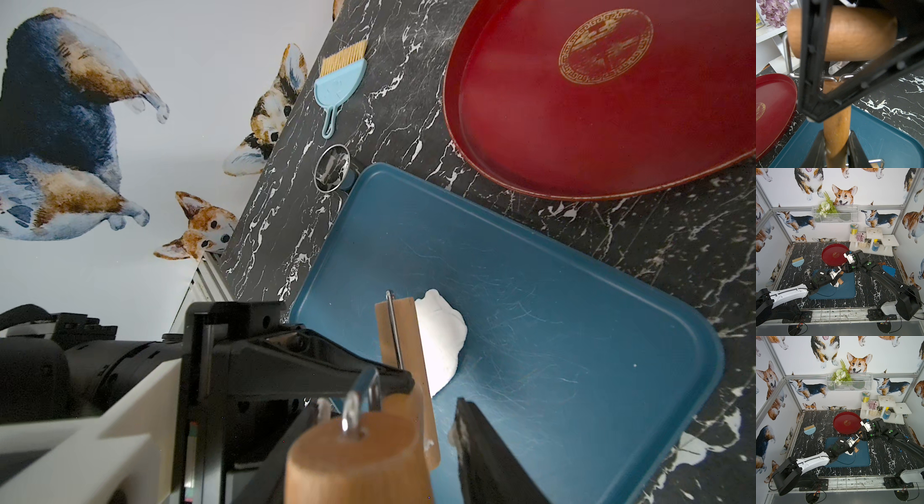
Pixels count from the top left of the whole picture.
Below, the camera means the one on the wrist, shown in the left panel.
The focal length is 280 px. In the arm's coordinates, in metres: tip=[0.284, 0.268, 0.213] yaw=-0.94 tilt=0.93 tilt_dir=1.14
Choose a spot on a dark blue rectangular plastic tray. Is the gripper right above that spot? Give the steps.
Dark blue rectangular plastic tray: at (567, 349)
Spot straight below the gripper: (512, 379)
Error right in the image ≈ 0.045 m
Error up in the image ≈ 0.023 m
Image right, in the arm's axes = (cos(yaw), sin(yaw)) = (cos(-0.94), sin(-0.94)) = (0.590, -0.808)
Image up, in the arm's axes = (-sin(yaw), cos(yaw)) = (0.808, 0.590)
Move = error right × image right + error up × image up = 0.045 × (0.590, -0.808) + 0.023 × (0.808, 0.590) = (0.045, -0.023) m
New position = tip + move = (0.284, 0.268) + (0.045, -0.023) = (0.329, 0.245) m
Length of the move = √(0.045² + (-0.023)²) = 0.051 m
Lined up (within 0.02 m)? 0.051 ≥ 0.02, so no
